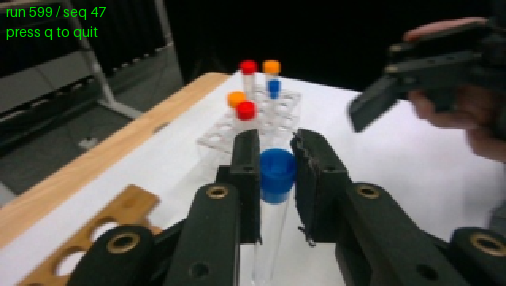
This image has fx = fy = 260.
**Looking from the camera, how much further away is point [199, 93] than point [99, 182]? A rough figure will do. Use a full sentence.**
The additional distance from the camera to point [199, 93], beyond point [99, 182], is 228 mm.

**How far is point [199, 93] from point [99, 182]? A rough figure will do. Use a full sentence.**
The estimated distance from point [99, 182] to point [199, 93] is 300 mm.

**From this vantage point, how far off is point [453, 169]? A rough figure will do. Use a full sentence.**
Point [453, 169] lies at roughly 347 mm from the camera.

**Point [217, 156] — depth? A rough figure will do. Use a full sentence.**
From where the picture was taken, point [217, 156] is about 344 mm away.

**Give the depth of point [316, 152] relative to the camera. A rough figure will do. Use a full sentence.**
The z-distance from the camera to point [316, 152] is 82 mm.

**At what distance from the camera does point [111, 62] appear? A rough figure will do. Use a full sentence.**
The camera sees point [111, 62] at a depth of 2095 mm.

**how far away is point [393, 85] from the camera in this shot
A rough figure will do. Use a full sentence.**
The depth at point [393, 85] is 185 mm.

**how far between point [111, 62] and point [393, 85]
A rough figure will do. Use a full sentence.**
The distance of point [111, 62] from point [393, 85] is about 2365 mm.

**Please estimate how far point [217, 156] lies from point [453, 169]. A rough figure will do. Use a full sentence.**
The estimated distance from point [453, 169] to point [217, 156] is 319 mm.

